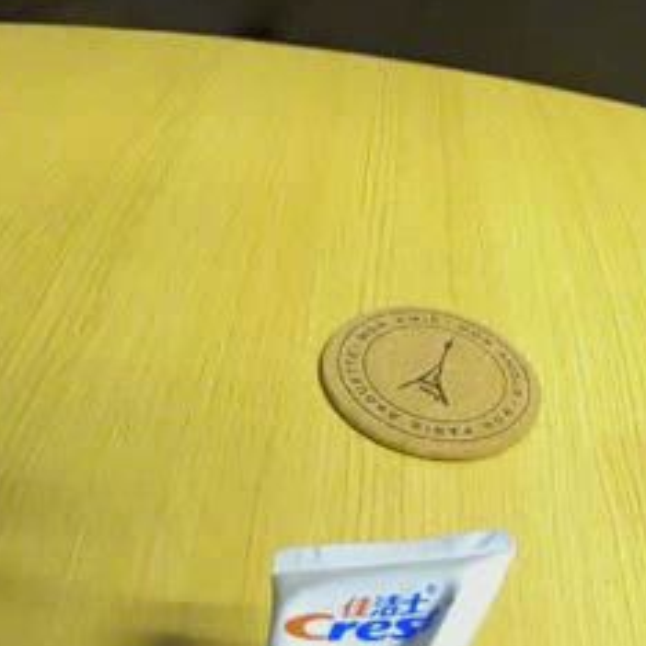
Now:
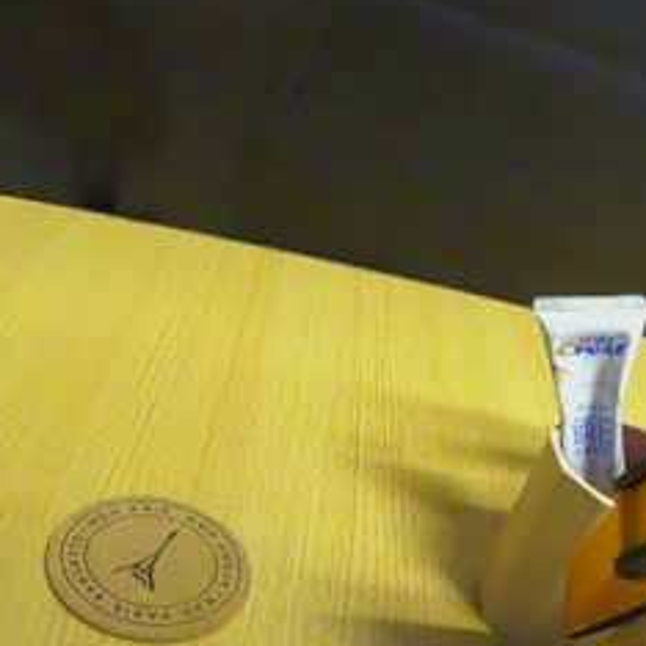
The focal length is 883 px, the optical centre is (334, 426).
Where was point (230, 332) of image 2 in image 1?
[441, 152]
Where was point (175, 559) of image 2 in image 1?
[459, 369]
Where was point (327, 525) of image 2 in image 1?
[595, 332]
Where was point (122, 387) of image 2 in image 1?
[353, 206]
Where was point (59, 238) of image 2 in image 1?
[234, 68]
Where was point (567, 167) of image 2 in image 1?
out of view
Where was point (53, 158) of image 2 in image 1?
out of view
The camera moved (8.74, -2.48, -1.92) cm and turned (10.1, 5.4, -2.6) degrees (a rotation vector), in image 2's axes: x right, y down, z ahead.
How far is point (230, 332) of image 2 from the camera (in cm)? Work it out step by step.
Match in image 1: (441, 152)
Lens distortion: too large to triangulate
Depth ≈ 55.3 cm
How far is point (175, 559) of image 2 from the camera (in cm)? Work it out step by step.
Match in image 1: (459, 369)
Lens distortion: too large to triangulate
Depth ≈ 37.9 cm
